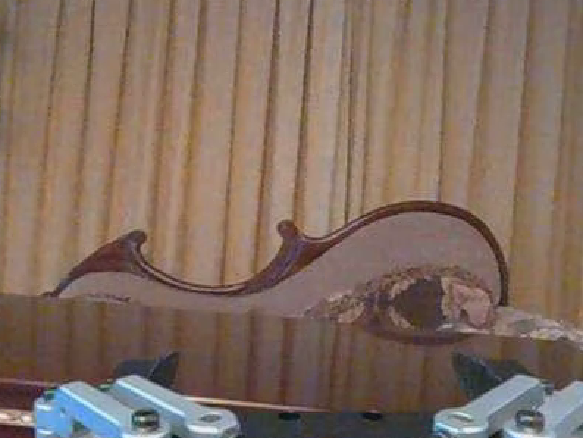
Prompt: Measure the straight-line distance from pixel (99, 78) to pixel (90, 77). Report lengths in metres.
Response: Approximately 0.04 m

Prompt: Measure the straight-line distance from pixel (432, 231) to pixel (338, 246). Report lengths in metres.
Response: Approximately 0.34 m

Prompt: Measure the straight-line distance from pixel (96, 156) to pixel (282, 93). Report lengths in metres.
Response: Approximately 0.92 m

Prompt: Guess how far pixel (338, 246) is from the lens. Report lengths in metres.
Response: Approximately 2.11 m

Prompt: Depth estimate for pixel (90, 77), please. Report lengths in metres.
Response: Approximately 2.70 m

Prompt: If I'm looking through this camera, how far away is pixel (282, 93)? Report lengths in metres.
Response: Approximately 2.63 m

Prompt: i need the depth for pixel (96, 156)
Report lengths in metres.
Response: Approximately 2.70 m

